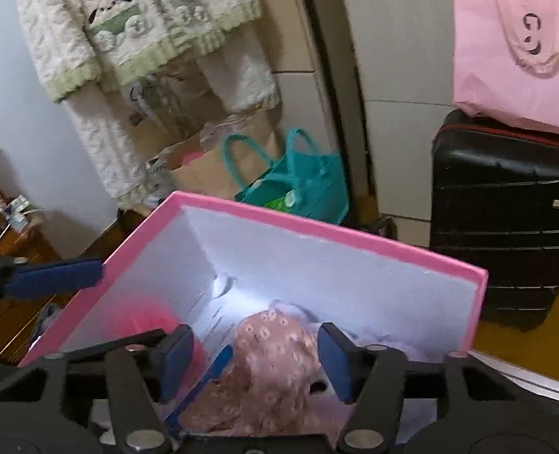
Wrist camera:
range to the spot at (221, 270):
30 centimetres.
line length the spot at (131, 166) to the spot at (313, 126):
58 centimetres.
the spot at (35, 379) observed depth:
7 centimetres.
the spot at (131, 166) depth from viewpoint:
84 centimetres.
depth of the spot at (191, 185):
98 centimetres.
